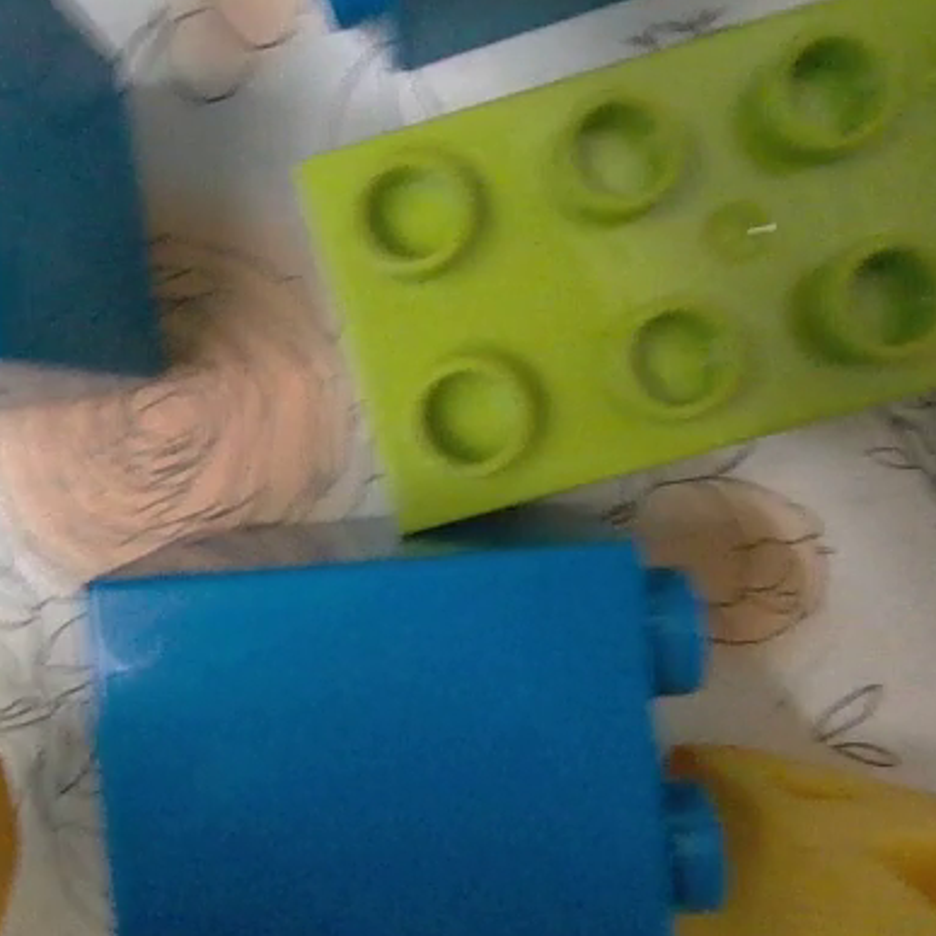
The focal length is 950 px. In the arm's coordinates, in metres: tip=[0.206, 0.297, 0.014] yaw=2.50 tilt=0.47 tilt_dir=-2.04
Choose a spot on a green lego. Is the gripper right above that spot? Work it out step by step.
Green lego: at (818, 211)
Going straight down, the gripper lands at: (340, 794)
Gap right in the picture: about 0.040 m
Gap up in the picture: about 0.052 m
Picture right, in the arm's axes = (cos(yaw), sin(yaw)) = (cos(2.50), sin(2.50)) = (-0.801, 0.598)
Picture up, in the arm's axes = (-sin(yaw), cos(yaw)) = (-0.598, -0.801)
Move = gap right * picture right + gap up * picture up = 0.040 * (-0.801, 0.598) + 0.052 * (-0.598, -0.801) = (-0.063, -0.018) m
Goal = tip + move = (0.206, 0.297) + (-0.063, -0.018) = (0.143, 0.279) m
Length of the move = sqrt((-0.063)^2 + (-0.018)^2) = 0.066 m
Lined up (within 0.02 m)? 0.066 >= 0.02, so no
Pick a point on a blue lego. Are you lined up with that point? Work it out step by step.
Blue lego: at (388, 799)
Going straight down, the gripper lands at: (340, 794)
Gap right in the picture: about 0.005 m
Gap up in the picture: about 0.010 m
Picture right, in the arm's axes = (cos(yaw), sin(yaw)) = (cos(2.50), sin(2.50)) = (-0.801, 0.598)
Picture up, in the arm's axes = (-sin(yaw), cos(yaw)) = (-0.598, -0.801)
Move = gap right * picture right + gap up * picture up = 0.005 * (-0.801, 0.598) + 0.010 * (-0.598, -0.801) = (-0.010, -0.005) m
Goal = tip + move = (0.206, 0.297) + (-0.010, -0.005) = (0.196, 0.292) m
Length of the move = sqrt((-0.010)^2 + (-0.005)^2) = 0.011 m
Lined up (within 0.02 m)? 0.011 < 0.02, so yes
